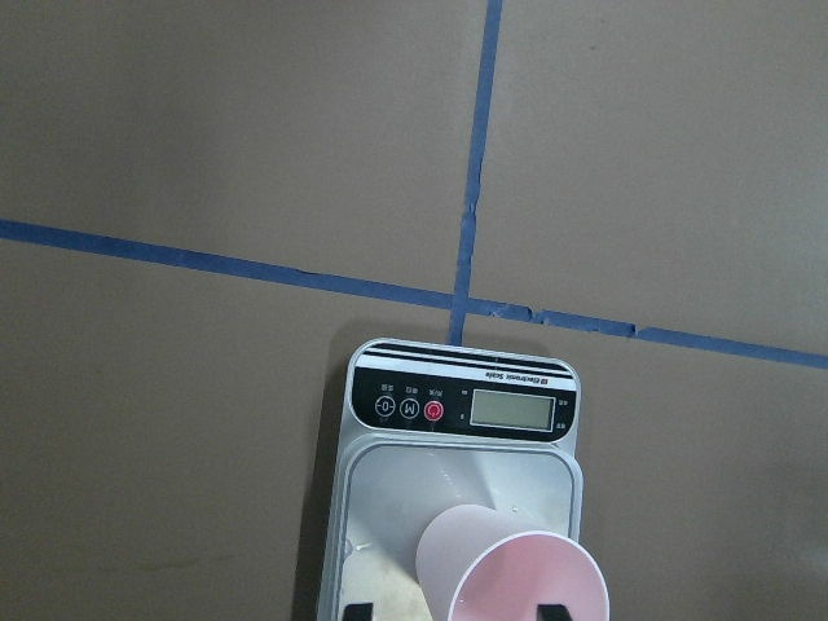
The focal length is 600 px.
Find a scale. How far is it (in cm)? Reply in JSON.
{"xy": [449, 426], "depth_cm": 35.6}
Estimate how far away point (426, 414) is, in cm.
35.2
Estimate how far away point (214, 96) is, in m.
0.345
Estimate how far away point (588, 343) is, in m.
0.404
